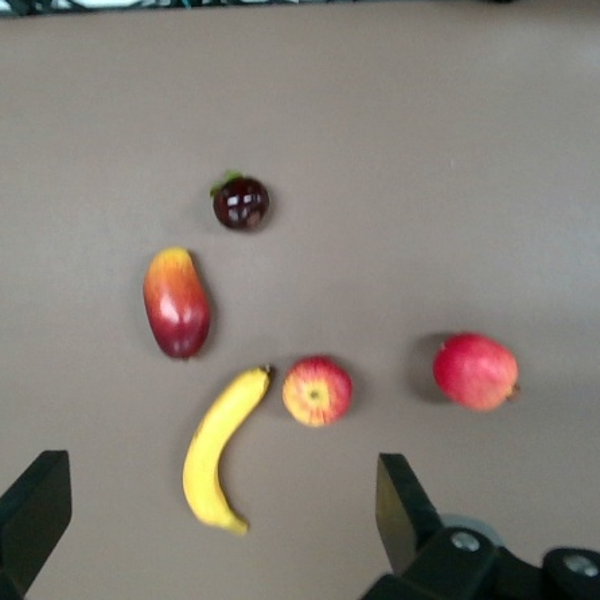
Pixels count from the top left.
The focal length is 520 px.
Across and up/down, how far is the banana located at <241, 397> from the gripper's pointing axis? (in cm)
left 0.6 and down 9.6
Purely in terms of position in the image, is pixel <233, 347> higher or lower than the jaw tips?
higher
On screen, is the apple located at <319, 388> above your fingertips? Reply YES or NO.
YES
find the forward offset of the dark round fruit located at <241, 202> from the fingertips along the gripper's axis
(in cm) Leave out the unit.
39.5
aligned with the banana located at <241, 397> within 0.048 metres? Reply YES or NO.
NO
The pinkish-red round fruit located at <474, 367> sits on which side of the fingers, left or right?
right
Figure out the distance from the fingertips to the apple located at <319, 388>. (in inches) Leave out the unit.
14.7
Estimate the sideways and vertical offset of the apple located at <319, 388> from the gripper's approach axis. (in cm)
right 7.4 and down 7.6
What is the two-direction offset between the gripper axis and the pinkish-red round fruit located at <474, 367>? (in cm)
right 22.1 and down 5.0
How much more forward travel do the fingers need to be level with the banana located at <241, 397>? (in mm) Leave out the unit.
391
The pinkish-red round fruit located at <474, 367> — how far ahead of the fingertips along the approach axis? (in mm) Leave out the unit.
337
